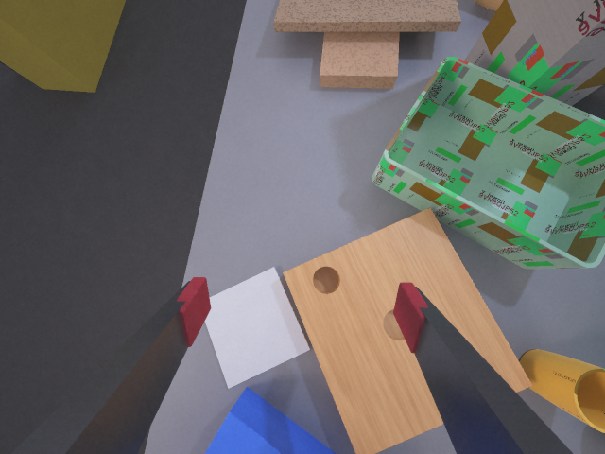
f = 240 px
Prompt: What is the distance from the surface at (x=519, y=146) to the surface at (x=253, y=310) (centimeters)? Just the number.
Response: 29.0

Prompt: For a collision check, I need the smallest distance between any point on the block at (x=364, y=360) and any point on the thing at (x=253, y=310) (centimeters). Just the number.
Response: 0.6

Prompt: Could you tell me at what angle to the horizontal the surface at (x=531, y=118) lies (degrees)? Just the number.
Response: 90

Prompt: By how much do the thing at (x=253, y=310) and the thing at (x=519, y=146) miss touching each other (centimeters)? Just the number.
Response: 12.5

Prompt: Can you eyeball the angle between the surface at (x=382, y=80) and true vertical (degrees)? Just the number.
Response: 1

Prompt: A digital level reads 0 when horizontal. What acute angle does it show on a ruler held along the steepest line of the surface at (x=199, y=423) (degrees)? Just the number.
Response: 0

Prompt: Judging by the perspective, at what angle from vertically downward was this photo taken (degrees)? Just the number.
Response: 12

